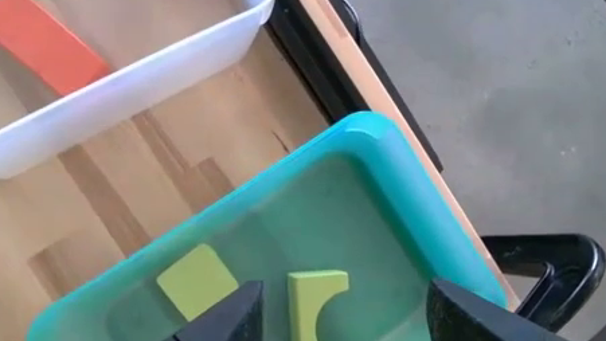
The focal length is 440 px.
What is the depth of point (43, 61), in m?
0.223
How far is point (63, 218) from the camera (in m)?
0.240
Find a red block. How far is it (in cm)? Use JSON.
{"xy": [15, 20], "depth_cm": 22.1}
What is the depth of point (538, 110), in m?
1.280
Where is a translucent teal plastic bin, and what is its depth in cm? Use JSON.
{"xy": [344, 210], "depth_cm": 26.6}
